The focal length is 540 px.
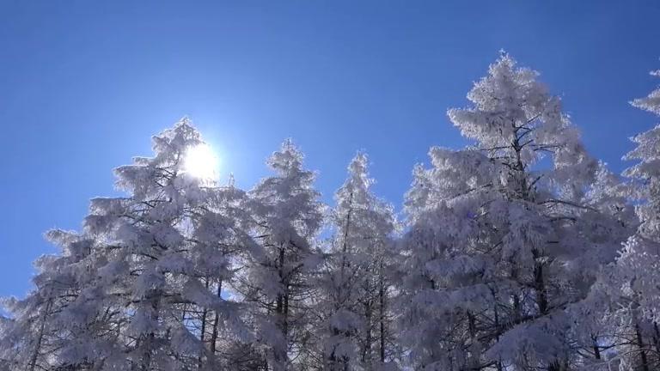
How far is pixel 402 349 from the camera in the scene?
50.0 feet

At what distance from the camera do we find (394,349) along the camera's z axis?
19.1 metres

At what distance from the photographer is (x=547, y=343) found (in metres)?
11.6

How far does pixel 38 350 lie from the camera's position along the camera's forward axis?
1633 centimetres

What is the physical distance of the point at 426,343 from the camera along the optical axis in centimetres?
1419

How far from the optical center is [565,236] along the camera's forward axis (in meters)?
13.3

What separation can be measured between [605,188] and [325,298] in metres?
11.7

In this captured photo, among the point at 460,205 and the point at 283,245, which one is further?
the point at 283,245

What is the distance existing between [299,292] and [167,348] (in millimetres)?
5569

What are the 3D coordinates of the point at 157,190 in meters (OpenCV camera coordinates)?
(-5.36, 0.15, 16.69)

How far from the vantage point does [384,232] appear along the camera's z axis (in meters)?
20.8

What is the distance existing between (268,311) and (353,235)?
4244 millimetres

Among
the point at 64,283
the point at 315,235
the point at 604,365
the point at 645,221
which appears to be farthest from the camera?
the point at 315,235

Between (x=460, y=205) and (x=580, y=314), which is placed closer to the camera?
(x=580, y=314)

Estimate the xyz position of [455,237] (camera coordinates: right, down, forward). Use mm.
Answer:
(3269, 1359, 14023)

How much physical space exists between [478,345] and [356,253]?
575cm

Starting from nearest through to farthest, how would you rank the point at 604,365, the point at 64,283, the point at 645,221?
the point at 604,365 < the point at 645,221 < the point at 64,283

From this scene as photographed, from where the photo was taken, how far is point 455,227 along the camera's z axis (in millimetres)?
13828

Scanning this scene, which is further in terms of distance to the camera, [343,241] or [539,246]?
[343,241]

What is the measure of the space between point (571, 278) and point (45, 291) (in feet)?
50.2

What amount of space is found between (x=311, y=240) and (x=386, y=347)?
196 inches

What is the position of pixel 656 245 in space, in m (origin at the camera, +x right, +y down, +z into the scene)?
(5.57, 1.02, 9.16)

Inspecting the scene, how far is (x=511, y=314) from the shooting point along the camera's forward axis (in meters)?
13.7
